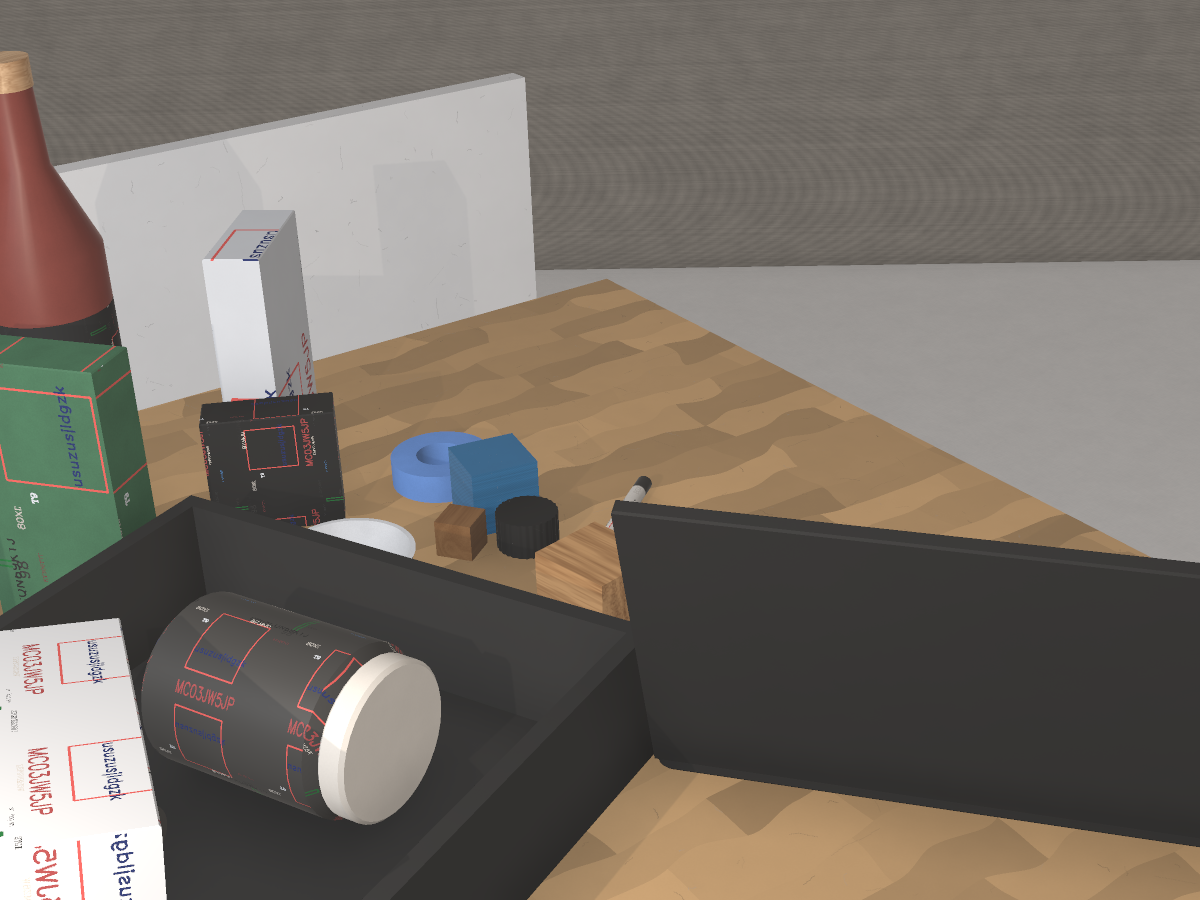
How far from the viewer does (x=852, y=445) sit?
3.814 feet

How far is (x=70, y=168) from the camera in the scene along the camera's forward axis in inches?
51.19

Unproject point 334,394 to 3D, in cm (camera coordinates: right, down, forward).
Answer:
(-19.7, -4.1, 126.2)

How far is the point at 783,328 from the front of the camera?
365.3 cm

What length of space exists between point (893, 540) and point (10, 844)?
1.150 ft

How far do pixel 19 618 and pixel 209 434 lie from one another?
215 millimetres

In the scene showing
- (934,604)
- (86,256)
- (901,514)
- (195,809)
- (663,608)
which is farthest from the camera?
(901,514)

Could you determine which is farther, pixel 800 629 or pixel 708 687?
pixel 708 687

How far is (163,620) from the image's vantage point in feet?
3.145

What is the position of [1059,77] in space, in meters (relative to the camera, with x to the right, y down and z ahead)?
(1.011, -0.819, 3.747)

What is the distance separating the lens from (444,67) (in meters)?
3.793

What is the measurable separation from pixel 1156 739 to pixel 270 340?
0.585 m

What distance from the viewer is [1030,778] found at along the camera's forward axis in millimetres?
784

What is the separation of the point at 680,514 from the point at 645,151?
3.230 m

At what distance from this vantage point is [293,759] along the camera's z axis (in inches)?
30.69

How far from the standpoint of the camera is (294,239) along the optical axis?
43.92 inches

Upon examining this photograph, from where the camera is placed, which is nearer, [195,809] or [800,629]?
[800,629]
